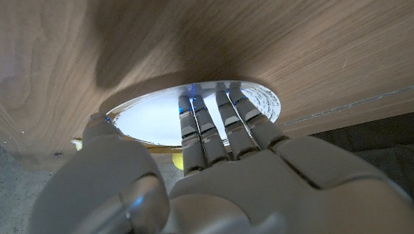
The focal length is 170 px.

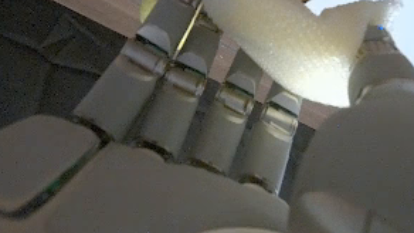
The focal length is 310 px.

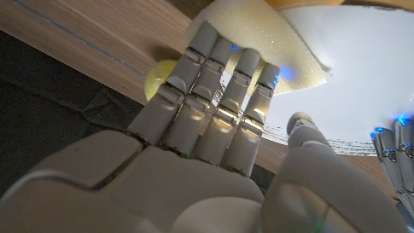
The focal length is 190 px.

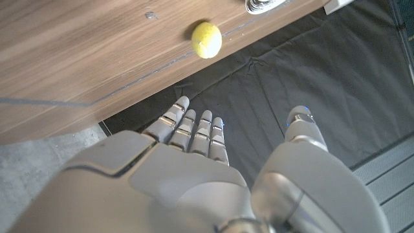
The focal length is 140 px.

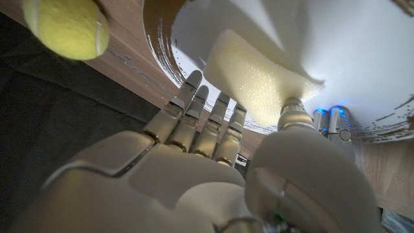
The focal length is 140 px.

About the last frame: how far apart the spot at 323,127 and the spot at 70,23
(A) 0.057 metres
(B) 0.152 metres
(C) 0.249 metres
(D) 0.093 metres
(C) 0.249 metres
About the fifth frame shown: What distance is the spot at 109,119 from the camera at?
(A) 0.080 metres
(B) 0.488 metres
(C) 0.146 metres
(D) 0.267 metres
(B) 0.488 metres
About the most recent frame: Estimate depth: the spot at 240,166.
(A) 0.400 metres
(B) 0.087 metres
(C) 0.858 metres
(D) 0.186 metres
(C) 0.858 metres
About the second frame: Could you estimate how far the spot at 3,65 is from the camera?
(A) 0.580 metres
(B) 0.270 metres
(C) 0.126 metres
(A) 0.580 metres
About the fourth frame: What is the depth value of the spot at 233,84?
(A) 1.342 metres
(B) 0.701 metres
(B) 0.701 metres
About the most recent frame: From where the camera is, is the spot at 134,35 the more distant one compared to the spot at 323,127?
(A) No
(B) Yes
(B) Yes
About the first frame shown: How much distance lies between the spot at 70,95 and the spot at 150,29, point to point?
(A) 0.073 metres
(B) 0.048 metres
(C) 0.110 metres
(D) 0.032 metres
(C) 0.110 metres
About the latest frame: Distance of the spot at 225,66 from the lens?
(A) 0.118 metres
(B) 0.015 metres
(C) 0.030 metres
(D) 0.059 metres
(A) 0.118 metres
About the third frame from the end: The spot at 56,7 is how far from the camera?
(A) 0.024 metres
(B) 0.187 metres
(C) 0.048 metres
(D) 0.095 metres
(B) 0.187 metres
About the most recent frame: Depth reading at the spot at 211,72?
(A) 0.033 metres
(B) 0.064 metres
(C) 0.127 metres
(C) 0.127 metres
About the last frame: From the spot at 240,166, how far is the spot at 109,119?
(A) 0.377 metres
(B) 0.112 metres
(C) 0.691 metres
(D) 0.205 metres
(C) 0.691 metres
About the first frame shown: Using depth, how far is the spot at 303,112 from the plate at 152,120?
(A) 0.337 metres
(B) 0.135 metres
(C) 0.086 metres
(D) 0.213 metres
(D) 0.213 metres
